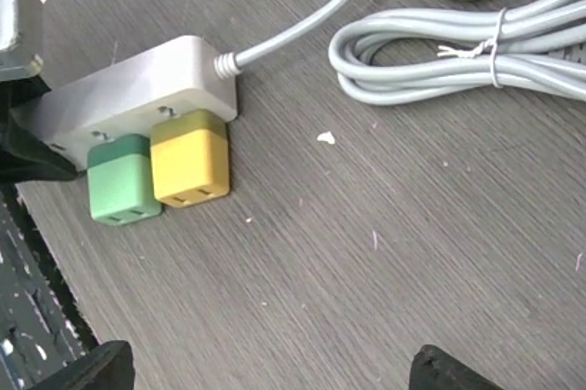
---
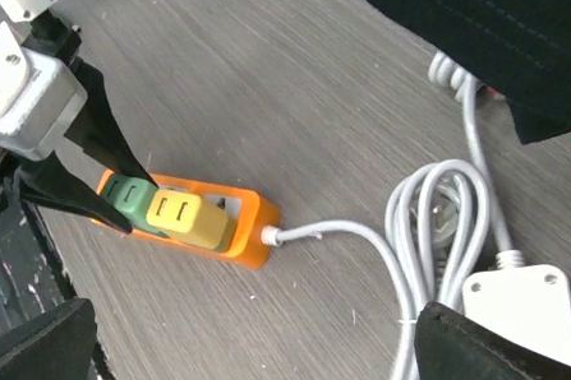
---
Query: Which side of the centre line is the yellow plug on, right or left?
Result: left
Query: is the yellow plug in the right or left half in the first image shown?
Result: left
